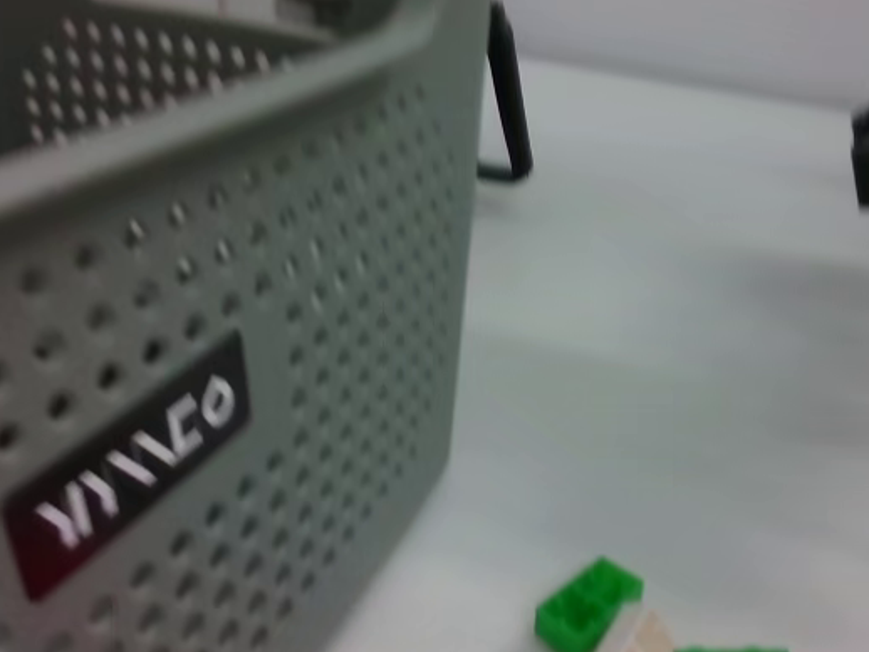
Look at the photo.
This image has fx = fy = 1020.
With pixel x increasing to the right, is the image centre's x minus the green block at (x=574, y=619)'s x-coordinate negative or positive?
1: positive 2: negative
2

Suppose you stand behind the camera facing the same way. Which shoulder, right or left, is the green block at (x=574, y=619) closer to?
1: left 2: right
2

